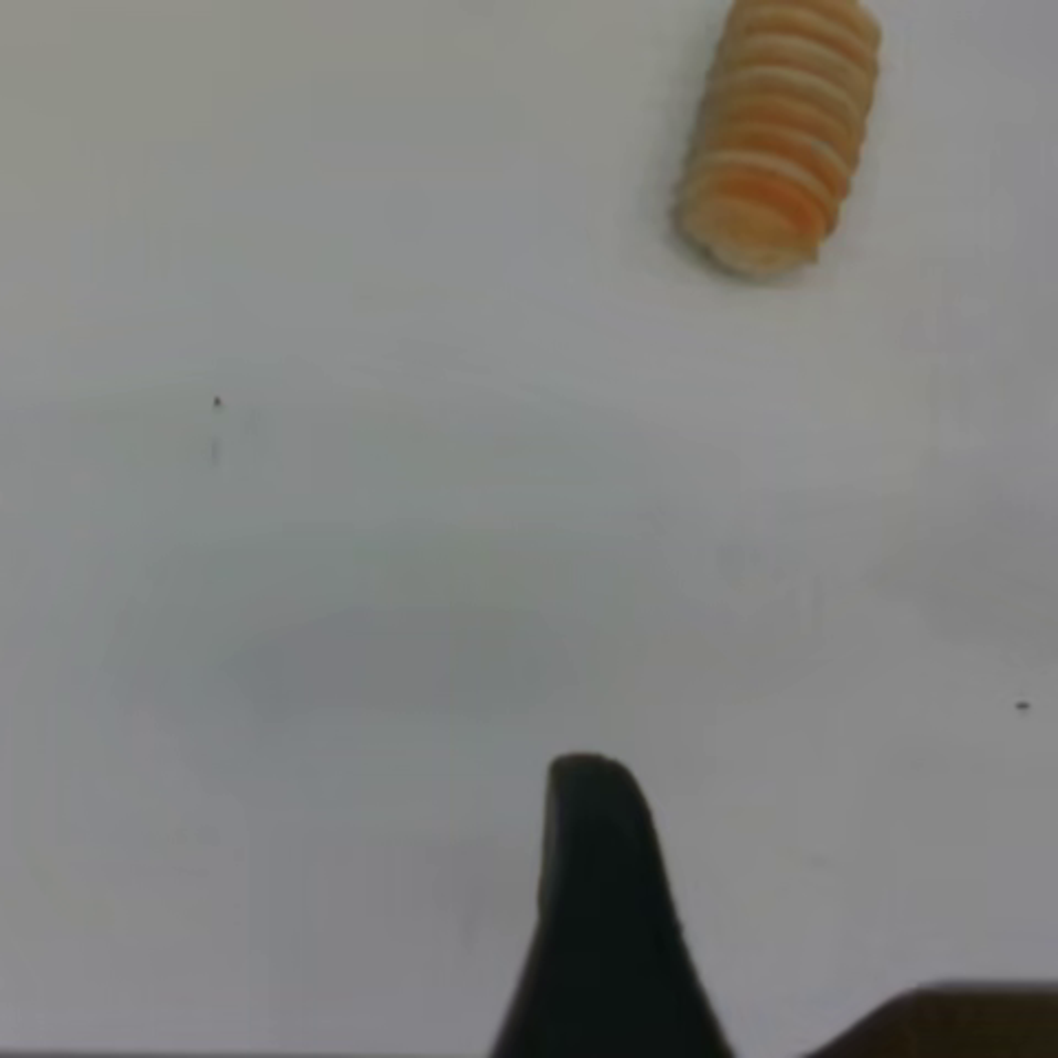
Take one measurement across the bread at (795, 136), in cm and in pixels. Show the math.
Physical size ≈ 6.1 cm
Endpoints: (702, 111), (857, 153)
Size in the image = √((857 − 702)² + (153 − 111)²) = 161 px
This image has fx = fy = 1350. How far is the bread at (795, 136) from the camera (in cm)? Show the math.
Distance from the camera = focal length × physical size / size in the image = 1350 × 6.1 / 161 = 51.1 cm
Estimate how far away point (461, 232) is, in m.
0.546
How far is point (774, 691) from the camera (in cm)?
45.5
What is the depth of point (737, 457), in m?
0.496
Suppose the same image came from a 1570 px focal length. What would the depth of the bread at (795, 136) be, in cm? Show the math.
Distance from the camera = focal length × physical size / size in the image = 1570 × 6.1 / 161 = 59.5 cm
